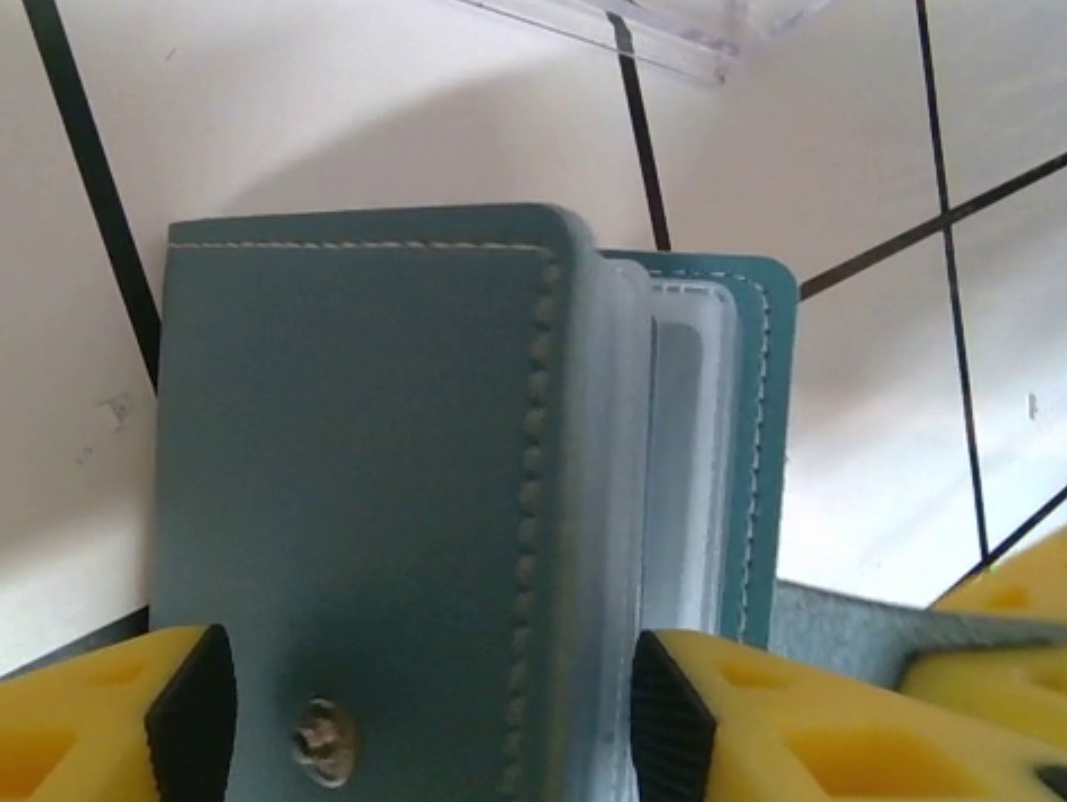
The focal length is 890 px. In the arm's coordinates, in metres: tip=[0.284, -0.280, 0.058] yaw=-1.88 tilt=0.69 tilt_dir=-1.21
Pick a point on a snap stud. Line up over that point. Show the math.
Snap stud: pixel (323, 737)
Going straight down, the gripper lands at: (432, 670)
Error right in the picture ≈ -0.010 m
Error up in the picture ≈ -0.008 m
Picture right, in the arm's axes = (cos(yaw), sin(yaw)) = (cos(-1.88), sin(-1.88)) = (-0.304, -0.953)
Picture up, in the arm's axes = (-sin(yaw), cos(yaw)) = (0.953, -0.304)
Move = error right * picture right + error up * picture up = -0.010 * (-0.304, -0.953) + (-0.008) * (0.953, -0.304) = (-0.005, 0.012) m
Goal = tip + move = (0.284, -0.280) + (-0.005, 0.012) = (0.279, -0.268) m
Length of the move = sqrt((-0.005)^2 + 0.012^2) = 0.013 m
Lined up already (within 0.02 m)? 0.013 < 0.02, so yes
